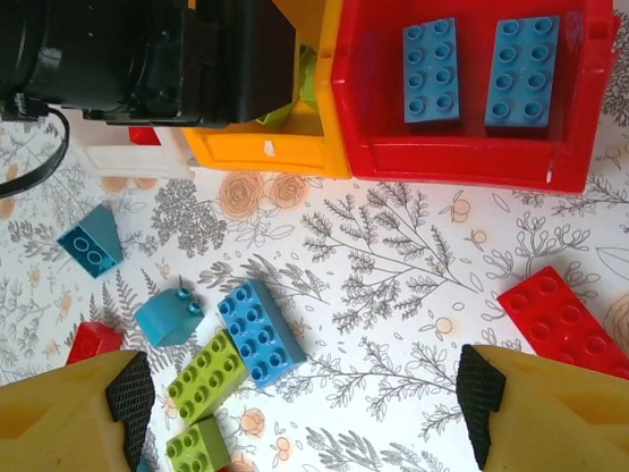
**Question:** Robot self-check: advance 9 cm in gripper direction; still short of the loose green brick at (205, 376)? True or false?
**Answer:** True.

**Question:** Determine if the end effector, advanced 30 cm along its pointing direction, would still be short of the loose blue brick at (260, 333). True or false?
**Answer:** False.

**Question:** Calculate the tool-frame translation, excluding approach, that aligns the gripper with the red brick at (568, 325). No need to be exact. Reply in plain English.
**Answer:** The sideways and vertical offset from the gripper's axis to the red brick at (568, 325) is 13 cm right and 7 cm down.

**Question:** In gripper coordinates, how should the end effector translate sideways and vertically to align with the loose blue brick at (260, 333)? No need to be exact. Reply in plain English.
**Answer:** It's 2 cm left and 13 cm down in the gripper's frame.

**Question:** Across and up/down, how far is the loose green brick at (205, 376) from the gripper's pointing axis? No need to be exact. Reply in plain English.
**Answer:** Go 6 cm left and 16 cm down.

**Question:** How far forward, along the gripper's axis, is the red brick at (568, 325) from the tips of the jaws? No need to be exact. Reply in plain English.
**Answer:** 9 cm more.

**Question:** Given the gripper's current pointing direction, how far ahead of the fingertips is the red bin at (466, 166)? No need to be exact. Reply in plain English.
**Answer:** 15 cm.

